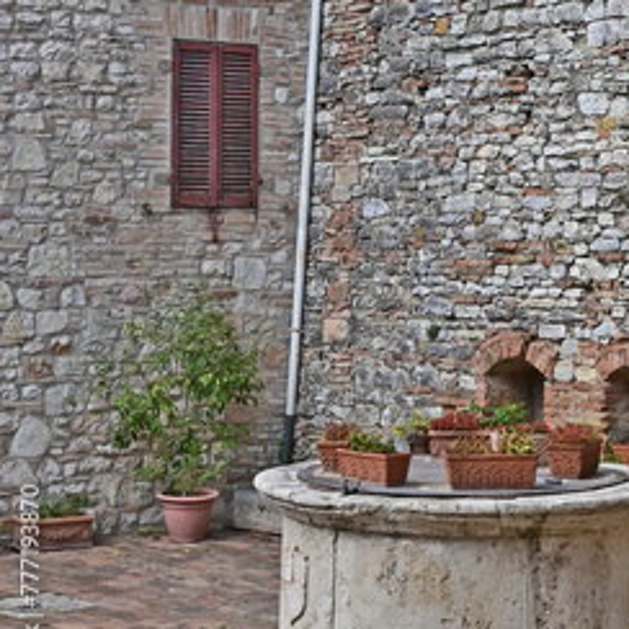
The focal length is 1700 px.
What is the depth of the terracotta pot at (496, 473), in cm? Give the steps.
Edge pixels: (445, 470), (536, 472)
True span ≈ 36.4 cm
Span in pixels = √((536 − 445)² + (472 − 470)²) = 91 px
Depth = focal length × true span ÷ span in pixels = 1700 × 36.4 ÷ 91 = 680.0 cm
